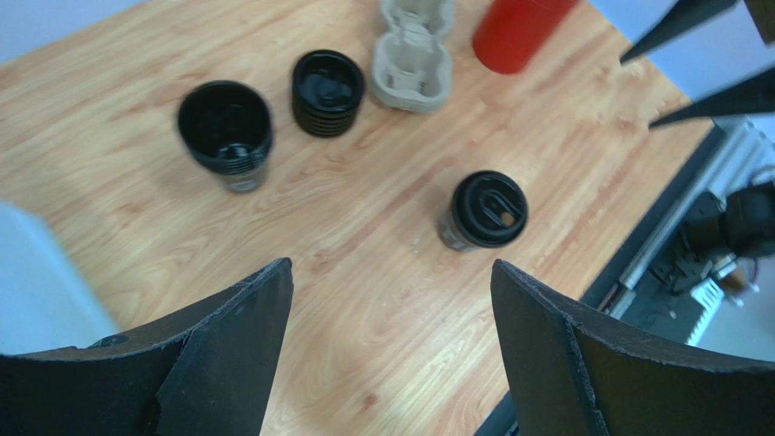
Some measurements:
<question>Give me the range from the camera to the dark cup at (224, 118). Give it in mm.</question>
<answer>Depth: 421 millimeters.</answer>
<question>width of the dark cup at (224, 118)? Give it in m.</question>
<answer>Around 0.094 meters, I'd say.</answer>
